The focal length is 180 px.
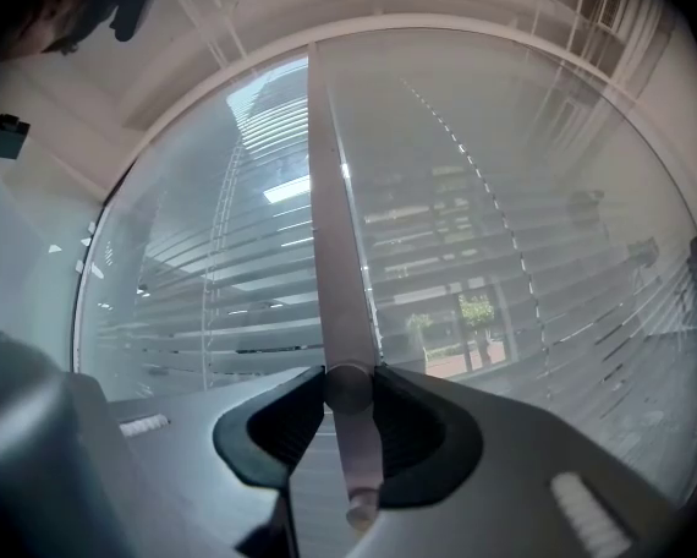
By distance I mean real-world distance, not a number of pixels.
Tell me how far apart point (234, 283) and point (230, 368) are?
0.313ft

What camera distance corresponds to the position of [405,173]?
0.596ft

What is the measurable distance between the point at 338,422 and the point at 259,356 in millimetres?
107

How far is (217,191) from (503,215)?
1.296 ft

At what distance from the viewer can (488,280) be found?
13.9cm

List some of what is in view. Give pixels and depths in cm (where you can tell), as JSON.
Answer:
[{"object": "small round knob", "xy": [347, 389], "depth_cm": 10.0}, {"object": "window post", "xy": [329, 214]}]

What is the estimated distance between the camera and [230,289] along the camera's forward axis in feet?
0.63

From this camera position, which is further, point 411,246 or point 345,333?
point 411,246

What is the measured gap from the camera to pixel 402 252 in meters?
0.16

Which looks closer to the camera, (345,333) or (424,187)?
(345,333)

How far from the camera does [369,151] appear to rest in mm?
199

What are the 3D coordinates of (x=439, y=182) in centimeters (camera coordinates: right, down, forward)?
(9.7, -10.2, 17.1)

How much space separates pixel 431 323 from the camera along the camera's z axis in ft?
0.47

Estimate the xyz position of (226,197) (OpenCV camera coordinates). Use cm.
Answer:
(-18.5, -12.3, 23.8)

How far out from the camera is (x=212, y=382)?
0.552 feet

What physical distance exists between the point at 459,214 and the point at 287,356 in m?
0.21

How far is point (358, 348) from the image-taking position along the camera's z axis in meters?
0.11

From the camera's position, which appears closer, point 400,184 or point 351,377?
point 351,377
